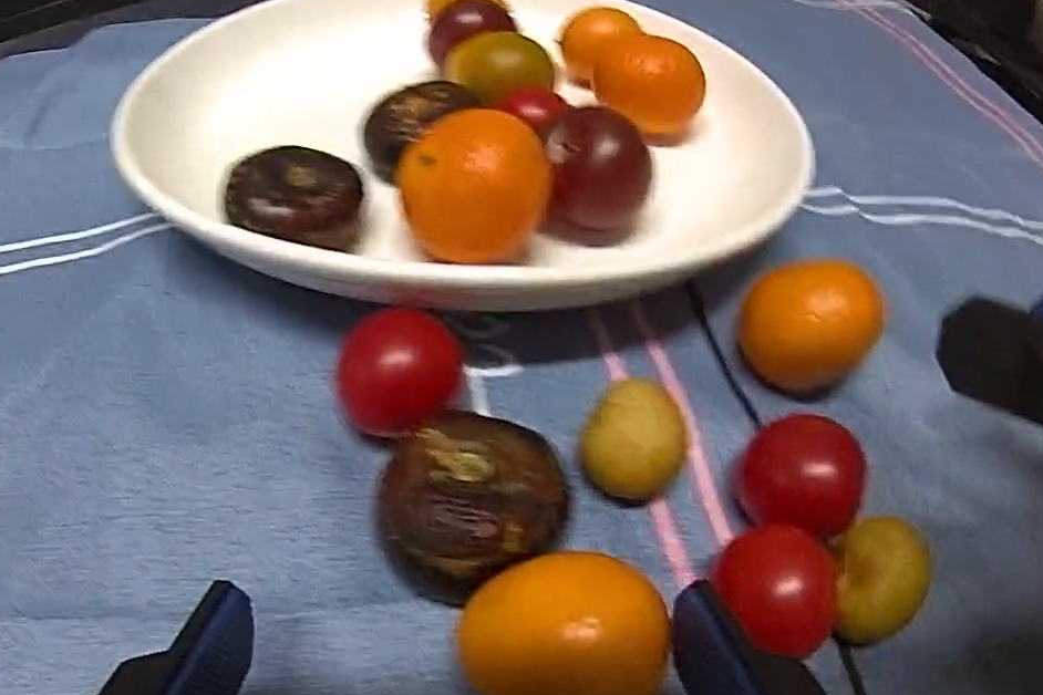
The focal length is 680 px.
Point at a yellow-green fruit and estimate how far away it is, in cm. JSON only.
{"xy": [880, 579], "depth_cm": 12.2}
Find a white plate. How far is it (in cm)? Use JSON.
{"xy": [205, 101], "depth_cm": 24.3}
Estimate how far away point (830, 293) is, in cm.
15.6
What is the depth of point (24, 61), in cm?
31.9
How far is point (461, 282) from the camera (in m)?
0.148
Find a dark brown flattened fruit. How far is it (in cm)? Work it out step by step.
Position in the image: (473, 505)
Edge pixels: (383, 545), (553, 449)
Size in the image = √((553 - 383)² + (545 - 449)²) = 195 px
True size ≈ 4.1 cm
Distance from the camera = focal length × true size / size in the image = 680 × 4.1 / 195 = 14.3 cm
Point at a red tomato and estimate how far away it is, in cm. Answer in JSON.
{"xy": [777, 590], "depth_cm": 12.0}
